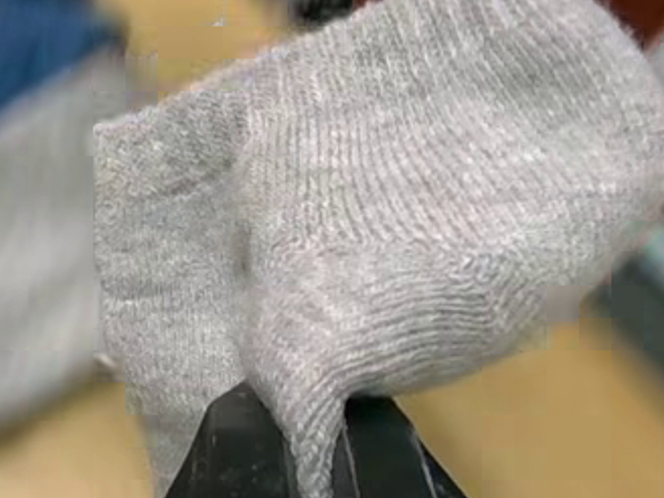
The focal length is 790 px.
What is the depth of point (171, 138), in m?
0.114
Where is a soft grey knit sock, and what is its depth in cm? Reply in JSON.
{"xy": [405, 187], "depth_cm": 9.0}
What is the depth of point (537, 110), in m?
0.088
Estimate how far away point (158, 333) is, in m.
0.114
